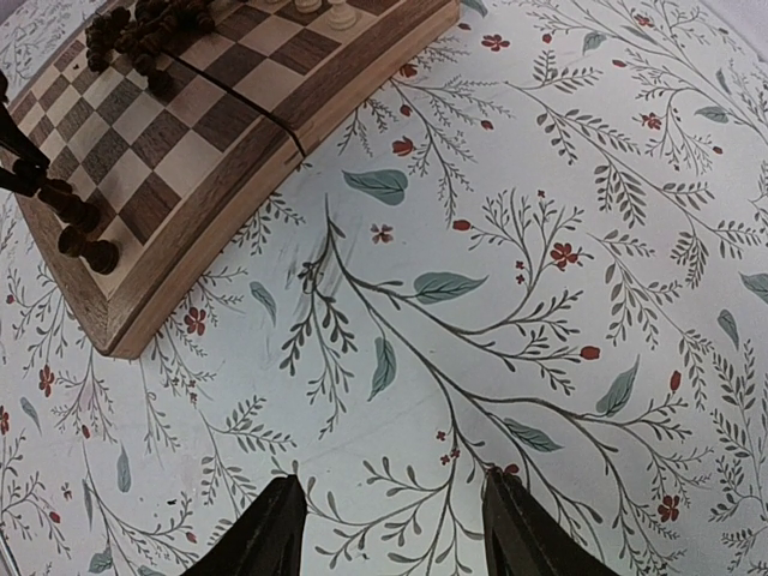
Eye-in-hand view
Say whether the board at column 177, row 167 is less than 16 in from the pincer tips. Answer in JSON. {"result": true}
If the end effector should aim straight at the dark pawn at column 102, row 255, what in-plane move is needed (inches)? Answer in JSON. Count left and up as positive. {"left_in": 5.4, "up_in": 1.2}
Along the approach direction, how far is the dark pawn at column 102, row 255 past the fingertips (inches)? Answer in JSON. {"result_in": 3.7}
